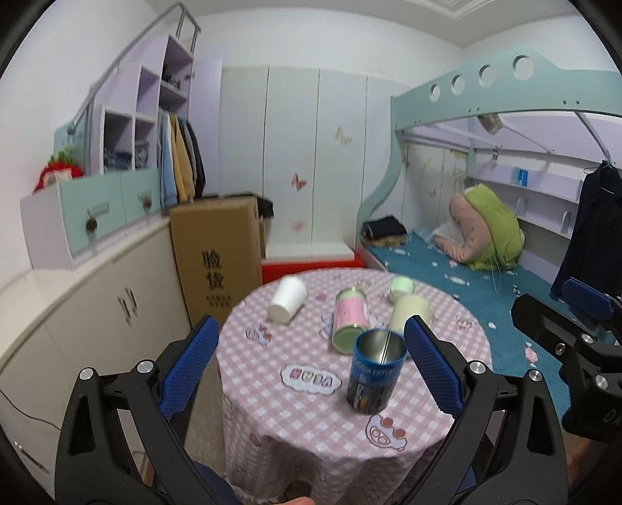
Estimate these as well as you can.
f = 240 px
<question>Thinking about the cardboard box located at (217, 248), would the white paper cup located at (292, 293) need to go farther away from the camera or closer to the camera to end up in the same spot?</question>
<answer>Farther</answer>
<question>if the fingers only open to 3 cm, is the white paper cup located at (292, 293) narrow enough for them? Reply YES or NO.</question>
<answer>NO</answer>
